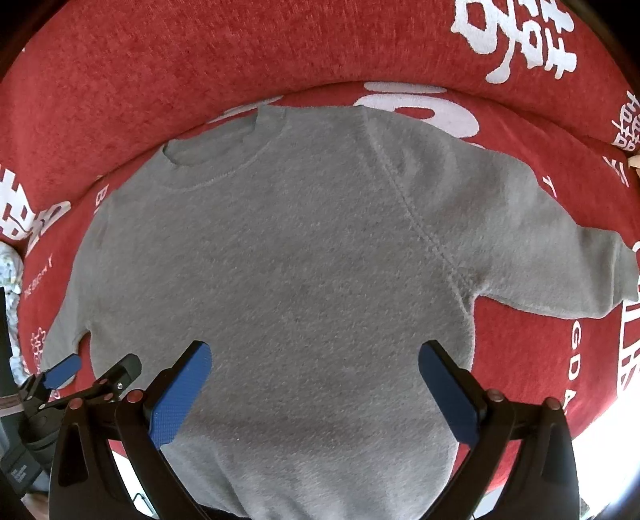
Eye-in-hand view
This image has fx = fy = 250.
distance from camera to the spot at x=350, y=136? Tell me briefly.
Roughly 21.2 centimetres from the viewpoint.
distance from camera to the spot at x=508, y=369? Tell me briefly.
Roughly 14.9 centimetres from the viewpoint.
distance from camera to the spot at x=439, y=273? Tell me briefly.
Roughly 16.8 centimetres from the viewpoint.
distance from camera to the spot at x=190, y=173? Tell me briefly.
Roughly 24.8 centimetres from the viewpoint.
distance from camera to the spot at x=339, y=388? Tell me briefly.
Roughly 15.2 centimetres from the viewpoint.
